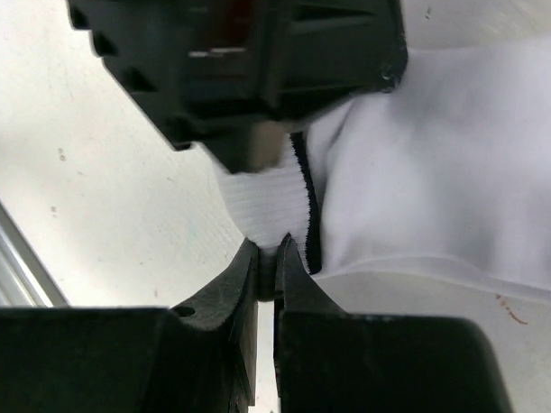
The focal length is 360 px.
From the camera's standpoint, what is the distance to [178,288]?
0.675 ft

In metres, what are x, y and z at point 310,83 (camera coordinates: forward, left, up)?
(0.100, -0.010, 0.035)

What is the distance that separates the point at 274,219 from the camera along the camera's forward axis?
0.14 meters

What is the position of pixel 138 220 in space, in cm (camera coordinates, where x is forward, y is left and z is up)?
(21.3, 8.2, -0.8)

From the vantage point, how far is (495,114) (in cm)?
12.2

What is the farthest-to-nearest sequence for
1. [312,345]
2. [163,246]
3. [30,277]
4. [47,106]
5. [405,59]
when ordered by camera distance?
[30,277] → [47,106] → [163,246] → [405,59] → [312,345]

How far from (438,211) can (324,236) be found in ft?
0.15

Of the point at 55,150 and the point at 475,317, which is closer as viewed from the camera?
the point at 475,317

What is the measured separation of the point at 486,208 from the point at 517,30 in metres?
0.06

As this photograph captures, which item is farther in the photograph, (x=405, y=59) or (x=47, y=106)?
(x=47, y=106)

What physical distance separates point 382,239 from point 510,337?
0.06 meters

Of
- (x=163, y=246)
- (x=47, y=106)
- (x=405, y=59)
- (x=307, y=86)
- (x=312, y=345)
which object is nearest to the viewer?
(x=312, y=345)

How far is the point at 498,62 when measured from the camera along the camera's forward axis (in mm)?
119

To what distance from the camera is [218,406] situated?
61mm

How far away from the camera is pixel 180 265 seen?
0.663 feet

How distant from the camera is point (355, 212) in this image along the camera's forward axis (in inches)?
5.78

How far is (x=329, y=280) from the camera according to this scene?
0.16 metres

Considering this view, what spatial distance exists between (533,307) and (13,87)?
1.092 ft

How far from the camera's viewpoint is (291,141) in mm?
143

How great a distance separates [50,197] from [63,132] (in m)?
0.05

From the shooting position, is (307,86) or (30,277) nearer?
(307,86)

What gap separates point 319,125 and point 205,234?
8.6cm

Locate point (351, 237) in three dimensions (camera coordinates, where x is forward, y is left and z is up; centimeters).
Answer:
(14.9, -3.2, -1.3)
